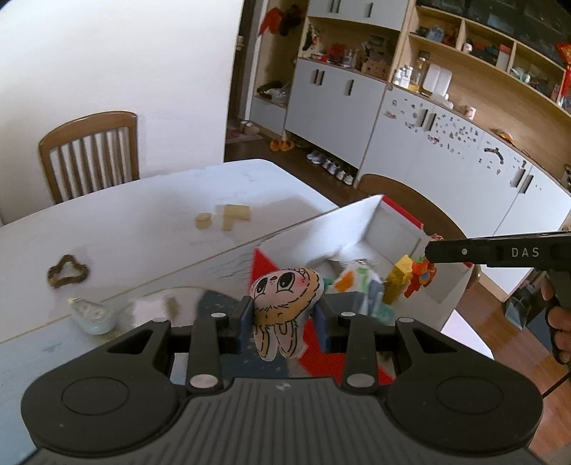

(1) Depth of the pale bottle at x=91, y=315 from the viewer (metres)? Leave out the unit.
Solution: 0.271
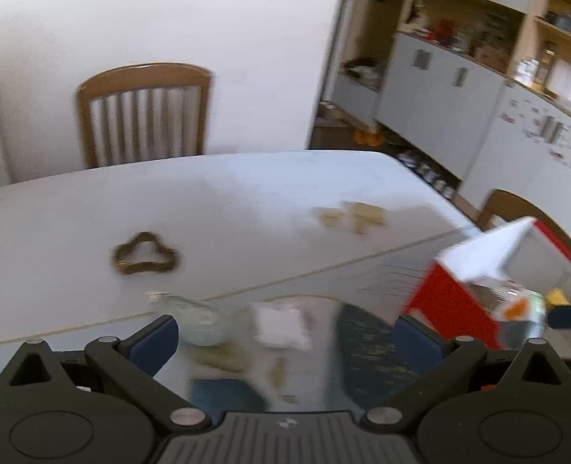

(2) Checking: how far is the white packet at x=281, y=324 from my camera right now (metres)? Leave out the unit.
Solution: 0.343
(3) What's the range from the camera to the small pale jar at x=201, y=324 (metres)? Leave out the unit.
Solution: 0.294
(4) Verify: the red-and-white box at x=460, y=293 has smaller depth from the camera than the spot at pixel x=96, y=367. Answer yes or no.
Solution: No
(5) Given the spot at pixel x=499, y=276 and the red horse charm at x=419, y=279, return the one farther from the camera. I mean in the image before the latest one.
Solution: spot at pixel x=499, y=276
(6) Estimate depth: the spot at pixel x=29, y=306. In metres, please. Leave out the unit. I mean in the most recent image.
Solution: 0.288
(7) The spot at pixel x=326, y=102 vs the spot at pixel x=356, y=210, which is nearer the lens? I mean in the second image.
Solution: spot at pixel x=356, y=210
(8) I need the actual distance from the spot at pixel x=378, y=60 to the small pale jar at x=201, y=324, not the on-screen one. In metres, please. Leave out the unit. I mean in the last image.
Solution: 3.134
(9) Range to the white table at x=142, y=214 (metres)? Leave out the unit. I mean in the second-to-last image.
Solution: 0.469
